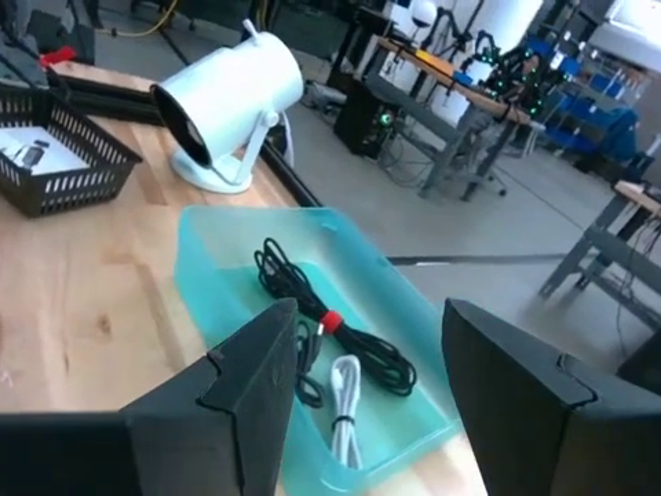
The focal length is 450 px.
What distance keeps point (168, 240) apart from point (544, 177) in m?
5.437

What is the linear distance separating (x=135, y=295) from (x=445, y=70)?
3.403 meters

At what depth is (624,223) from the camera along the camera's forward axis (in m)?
2.666

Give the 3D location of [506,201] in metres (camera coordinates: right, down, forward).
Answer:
(1.613, -0.425, 4.099)

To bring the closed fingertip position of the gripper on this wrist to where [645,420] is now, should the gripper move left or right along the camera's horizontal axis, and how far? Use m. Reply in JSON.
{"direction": "right", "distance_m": 0.023}

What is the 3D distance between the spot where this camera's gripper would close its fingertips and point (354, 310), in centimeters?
36.4

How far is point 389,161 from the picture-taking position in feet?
11.806

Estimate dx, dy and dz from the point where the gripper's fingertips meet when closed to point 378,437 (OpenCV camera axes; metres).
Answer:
(0.025, 0.130, 0.241)

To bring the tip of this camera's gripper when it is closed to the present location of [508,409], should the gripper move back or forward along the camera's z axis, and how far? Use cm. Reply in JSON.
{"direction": "back", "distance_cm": 3.3}

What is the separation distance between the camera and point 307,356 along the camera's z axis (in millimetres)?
356

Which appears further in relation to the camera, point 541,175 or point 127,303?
point 541,175

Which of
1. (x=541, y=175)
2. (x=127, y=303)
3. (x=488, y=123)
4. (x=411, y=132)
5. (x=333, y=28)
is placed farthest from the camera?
(x=541, y=175)

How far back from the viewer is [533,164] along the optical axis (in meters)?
5.259

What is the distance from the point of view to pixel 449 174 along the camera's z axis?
347.8 centimetres

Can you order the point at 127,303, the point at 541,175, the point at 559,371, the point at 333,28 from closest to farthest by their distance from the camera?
the point at 559,371, the point at 127,303, the point at 333,28, the point at 541,175

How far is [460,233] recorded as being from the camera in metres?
3.101

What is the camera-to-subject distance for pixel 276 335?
0.083m

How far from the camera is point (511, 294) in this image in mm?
2684

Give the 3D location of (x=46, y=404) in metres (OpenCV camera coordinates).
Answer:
(-0.169, 0.093, 0.268)

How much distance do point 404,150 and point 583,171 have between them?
246.4 cm

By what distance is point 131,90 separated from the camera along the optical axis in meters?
0.643

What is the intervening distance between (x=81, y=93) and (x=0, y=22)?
107mm

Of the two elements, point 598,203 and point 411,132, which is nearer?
point 411,132

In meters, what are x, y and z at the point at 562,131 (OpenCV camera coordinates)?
(2.562, -1.286, 4.892)

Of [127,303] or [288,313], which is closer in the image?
[288,313]

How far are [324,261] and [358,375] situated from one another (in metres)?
0.172

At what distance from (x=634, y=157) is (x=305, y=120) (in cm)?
351.5
